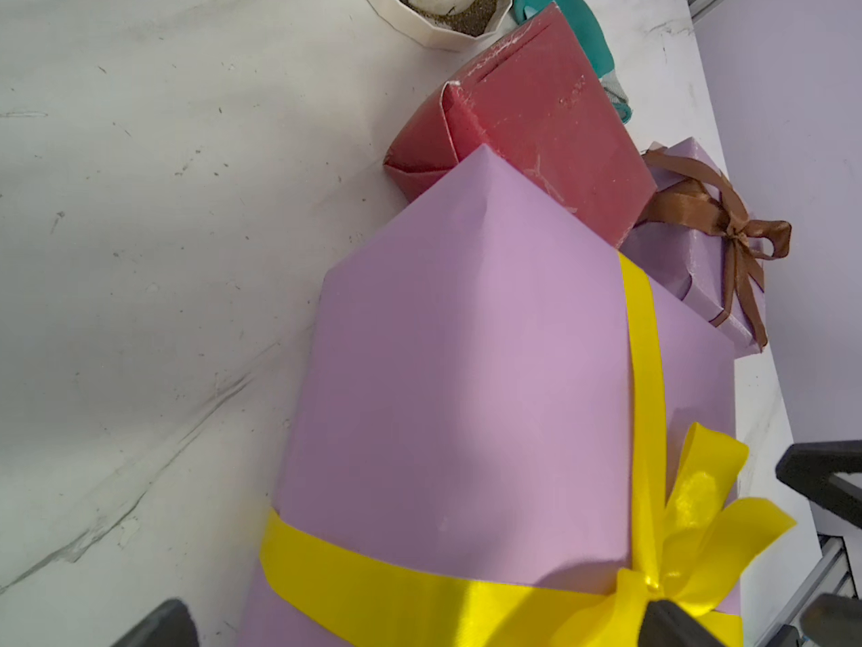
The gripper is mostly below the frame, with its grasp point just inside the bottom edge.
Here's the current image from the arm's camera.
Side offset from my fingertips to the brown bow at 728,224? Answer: 9.4 in to the right
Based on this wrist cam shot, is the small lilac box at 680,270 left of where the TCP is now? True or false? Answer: False
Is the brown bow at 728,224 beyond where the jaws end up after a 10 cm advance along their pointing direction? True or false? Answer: True
